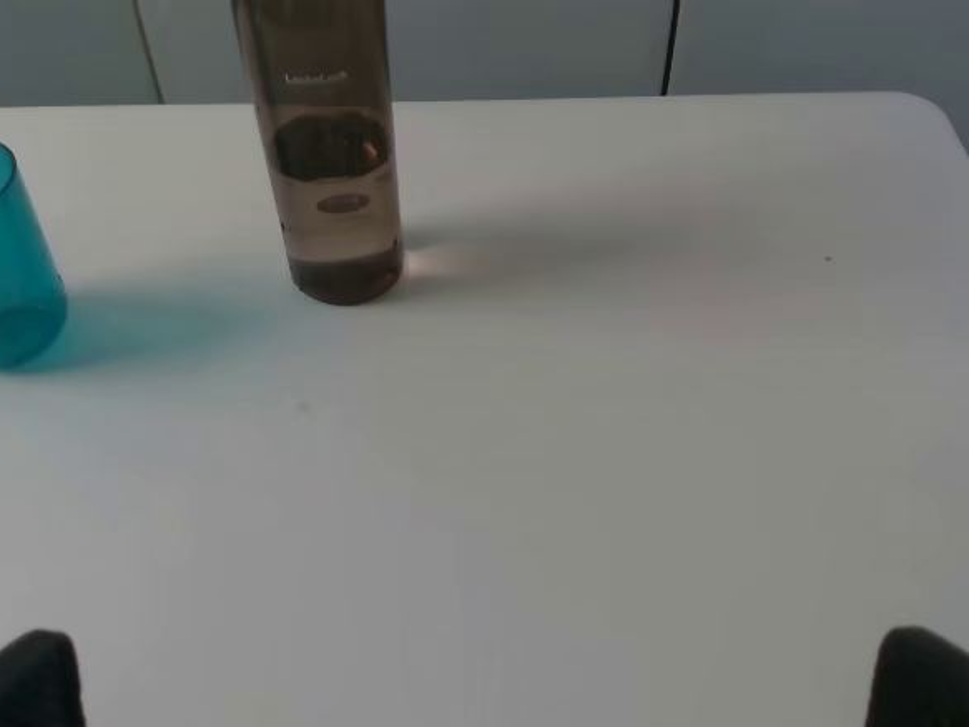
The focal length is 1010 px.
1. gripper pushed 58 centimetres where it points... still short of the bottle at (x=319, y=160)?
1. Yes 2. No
2. No
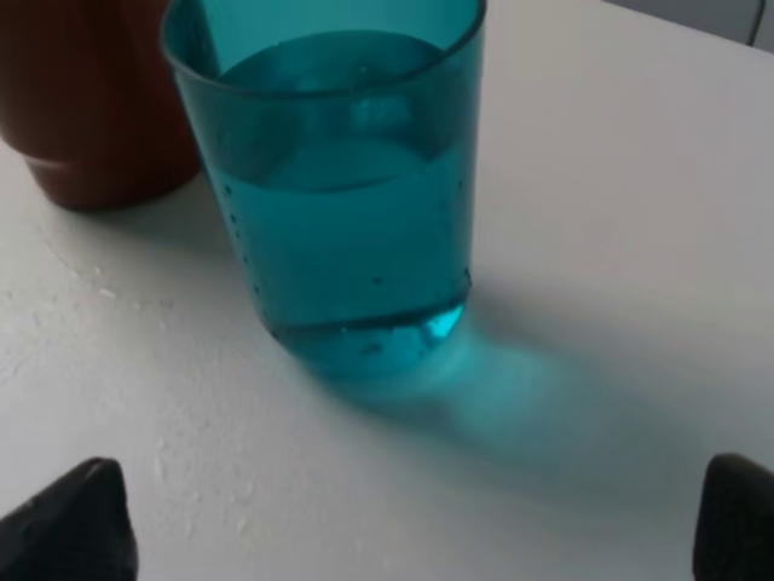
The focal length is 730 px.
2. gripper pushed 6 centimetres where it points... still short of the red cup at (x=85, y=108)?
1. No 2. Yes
2. Yes
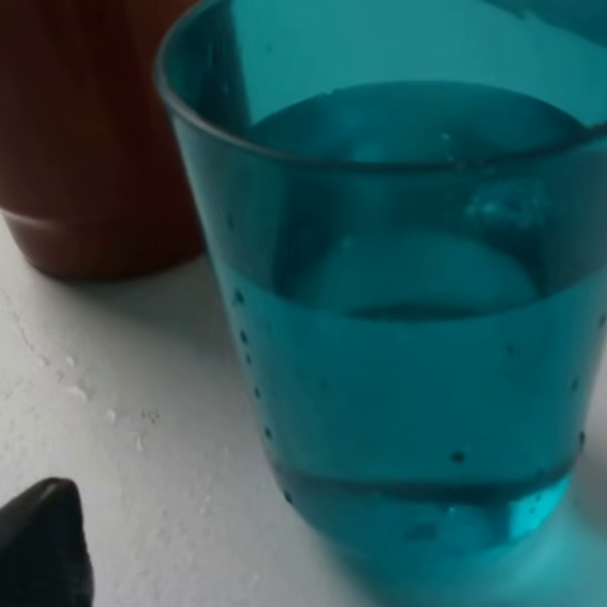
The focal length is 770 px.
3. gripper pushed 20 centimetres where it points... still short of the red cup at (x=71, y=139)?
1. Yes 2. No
2. No
